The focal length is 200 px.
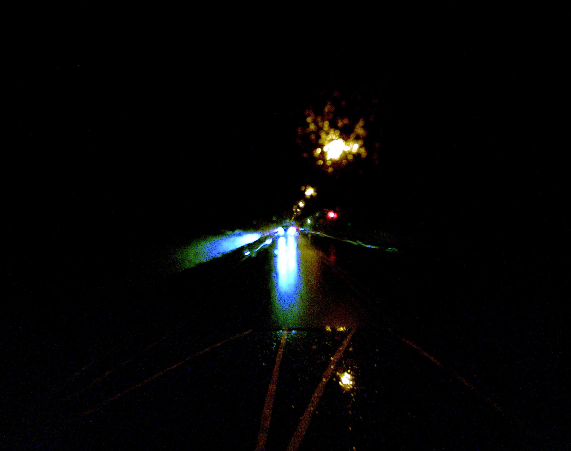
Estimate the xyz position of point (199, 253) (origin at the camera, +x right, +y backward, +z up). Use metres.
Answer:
(-3.38, -7.77, -1.00)

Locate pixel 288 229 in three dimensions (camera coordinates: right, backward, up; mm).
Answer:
(348, -29663, -262)

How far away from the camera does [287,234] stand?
29.6 metres

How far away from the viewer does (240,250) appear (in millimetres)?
13112

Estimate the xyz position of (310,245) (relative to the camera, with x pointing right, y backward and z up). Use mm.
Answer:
(1894, -16118, -1457)

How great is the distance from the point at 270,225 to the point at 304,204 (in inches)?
381

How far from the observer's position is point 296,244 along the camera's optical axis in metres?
17.7

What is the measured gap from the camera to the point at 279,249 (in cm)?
1460

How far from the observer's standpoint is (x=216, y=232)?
9.85 meters

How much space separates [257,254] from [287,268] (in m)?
4.63

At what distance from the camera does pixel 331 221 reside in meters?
32.5

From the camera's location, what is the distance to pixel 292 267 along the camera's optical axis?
26.7 ft

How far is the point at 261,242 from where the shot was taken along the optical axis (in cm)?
1897

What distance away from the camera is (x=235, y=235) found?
13.1m
